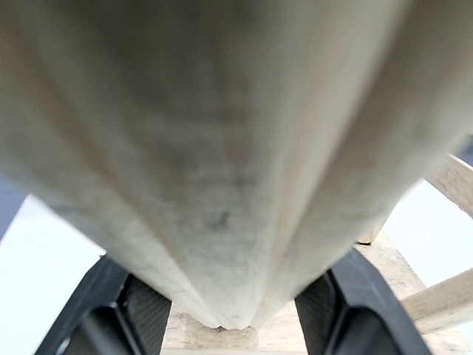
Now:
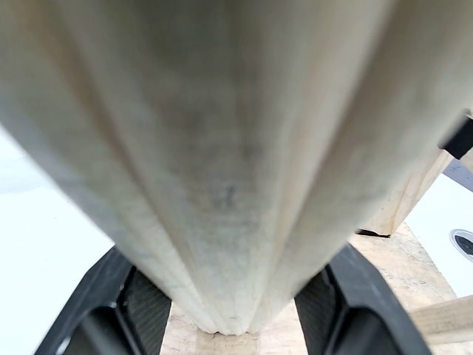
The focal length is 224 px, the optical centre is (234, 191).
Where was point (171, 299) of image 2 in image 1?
on the gripper
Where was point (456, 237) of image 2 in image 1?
out of view
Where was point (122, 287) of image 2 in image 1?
on the gripper
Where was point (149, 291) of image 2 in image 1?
on the gripper
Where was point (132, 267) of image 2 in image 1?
on the gripper
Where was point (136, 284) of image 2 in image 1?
on the gripper
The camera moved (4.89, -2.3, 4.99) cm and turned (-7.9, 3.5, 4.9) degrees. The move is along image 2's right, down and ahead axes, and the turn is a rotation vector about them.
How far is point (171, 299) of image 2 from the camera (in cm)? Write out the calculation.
Match in image 1: it moves with the camera, so can't triangulate
Depth by eye ≈ 7.6 cm
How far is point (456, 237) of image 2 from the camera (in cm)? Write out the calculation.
Match in image 1: out of view, so can't triangulate
Depth by eye ≈ 23.4 cm
